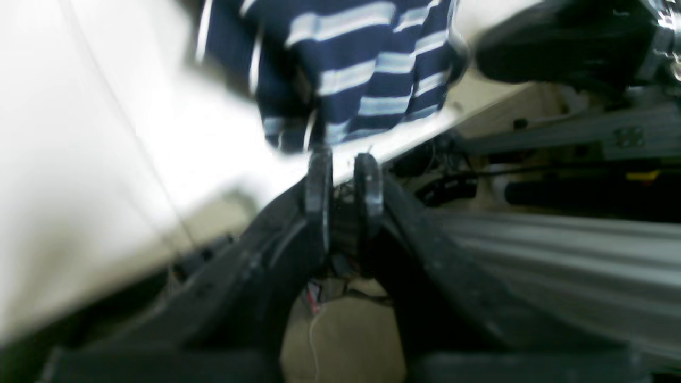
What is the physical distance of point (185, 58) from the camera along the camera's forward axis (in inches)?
7.31

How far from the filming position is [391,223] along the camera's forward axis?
8.2 cm

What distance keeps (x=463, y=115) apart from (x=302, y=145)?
7.34 inches

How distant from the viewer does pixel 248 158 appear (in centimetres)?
20.6

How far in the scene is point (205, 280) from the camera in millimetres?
63

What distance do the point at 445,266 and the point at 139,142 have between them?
0.622ft

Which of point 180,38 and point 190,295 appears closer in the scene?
point 190,295

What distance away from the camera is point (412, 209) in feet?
0.28

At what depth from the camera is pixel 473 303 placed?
55 mm

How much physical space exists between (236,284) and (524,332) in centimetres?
5.6

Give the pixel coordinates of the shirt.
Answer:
[362,64]

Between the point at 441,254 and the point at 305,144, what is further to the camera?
the point at 305,144

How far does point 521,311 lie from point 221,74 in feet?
0.69

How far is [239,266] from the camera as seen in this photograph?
0.07 meters

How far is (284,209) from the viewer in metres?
0.09

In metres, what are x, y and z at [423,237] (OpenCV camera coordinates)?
(0.020, 0.011, 0.074)

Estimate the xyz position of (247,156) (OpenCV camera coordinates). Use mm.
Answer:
(-71, -27, 206)

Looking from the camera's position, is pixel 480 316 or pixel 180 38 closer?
pixel 480 316
